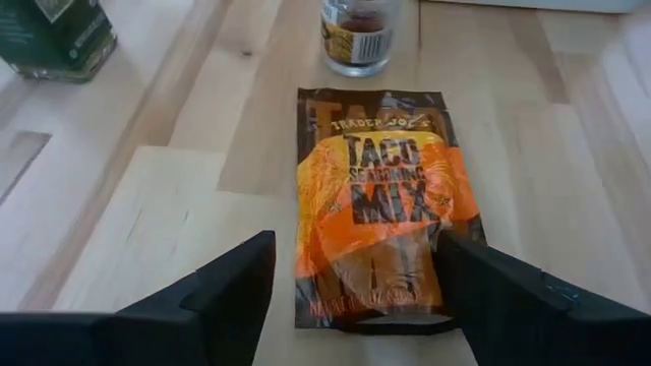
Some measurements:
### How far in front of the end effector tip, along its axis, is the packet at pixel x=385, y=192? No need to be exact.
0.03 metres.

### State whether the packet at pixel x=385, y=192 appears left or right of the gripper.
Right.

